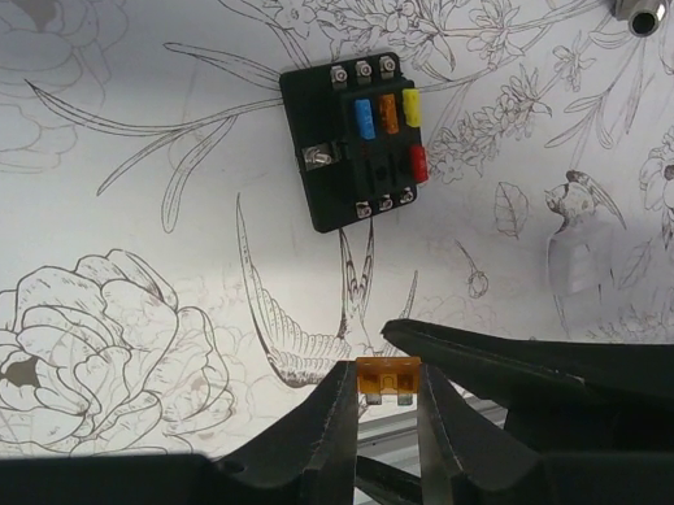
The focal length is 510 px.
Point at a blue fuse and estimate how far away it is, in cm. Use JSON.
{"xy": [362, 105], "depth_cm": 25.3}
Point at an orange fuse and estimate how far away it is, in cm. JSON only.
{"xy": [381, 375], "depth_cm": 15.3}
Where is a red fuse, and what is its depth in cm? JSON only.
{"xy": [417, 153], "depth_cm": 28.2}
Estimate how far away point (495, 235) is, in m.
0.376
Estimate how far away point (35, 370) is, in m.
0.237
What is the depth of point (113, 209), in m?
0.233
